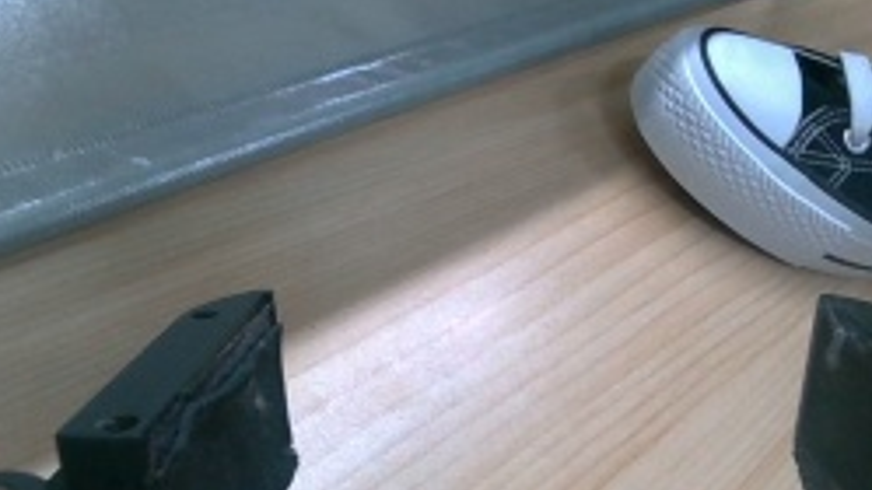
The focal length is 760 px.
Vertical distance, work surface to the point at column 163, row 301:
0.0 cm
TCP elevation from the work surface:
10.2 cm
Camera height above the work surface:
18.7 cm
